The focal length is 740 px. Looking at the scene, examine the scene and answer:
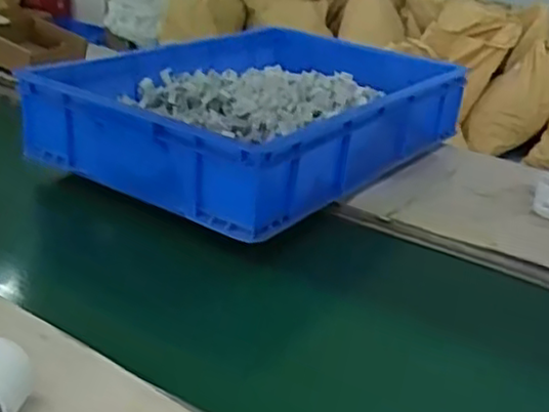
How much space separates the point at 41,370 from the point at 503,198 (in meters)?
0.660

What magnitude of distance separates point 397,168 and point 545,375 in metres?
0.430

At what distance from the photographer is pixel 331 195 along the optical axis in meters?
0.931

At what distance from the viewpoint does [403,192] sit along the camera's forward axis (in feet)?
3.296

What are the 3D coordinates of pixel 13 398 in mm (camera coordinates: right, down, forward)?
(-199, 147, 572)

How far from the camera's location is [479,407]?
0.701 m

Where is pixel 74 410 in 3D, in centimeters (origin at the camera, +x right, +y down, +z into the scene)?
(-15.6, 16.0, 58.3)

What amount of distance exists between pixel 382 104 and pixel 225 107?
0.253m

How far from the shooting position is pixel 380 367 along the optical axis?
751 mm

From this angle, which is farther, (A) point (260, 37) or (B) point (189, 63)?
(A) point (260, 37)

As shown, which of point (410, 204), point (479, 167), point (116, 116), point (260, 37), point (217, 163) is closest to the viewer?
point (217, 163)

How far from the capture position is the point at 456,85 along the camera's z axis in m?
1.159

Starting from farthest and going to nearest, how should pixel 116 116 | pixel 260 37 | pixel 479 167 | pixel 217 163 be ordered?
pixel 260 37 > pixel 479 167 > pixel 116 116 > pixel 217 163

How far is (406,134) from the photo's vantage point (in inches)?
41.99

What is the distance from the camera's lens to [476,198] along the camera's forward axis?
1011mm

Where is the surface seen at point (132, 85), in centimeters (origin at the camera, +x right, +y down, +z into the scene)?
(-21.1, -18.0, 111.0)

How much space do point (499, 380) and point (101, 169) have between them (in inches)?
21.02

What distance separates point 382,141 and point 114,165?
36.2 centimetres

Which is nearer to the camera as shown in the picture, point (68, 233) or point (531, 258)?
point (531, 258)

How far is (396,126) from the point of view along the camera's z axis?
1.040 m

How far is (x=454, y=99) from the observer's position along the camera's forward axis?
116.8 centimetres

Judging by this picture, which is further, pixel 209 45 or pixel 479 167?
pixel 209 45

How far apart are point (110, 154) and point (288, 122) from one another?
24.0cm
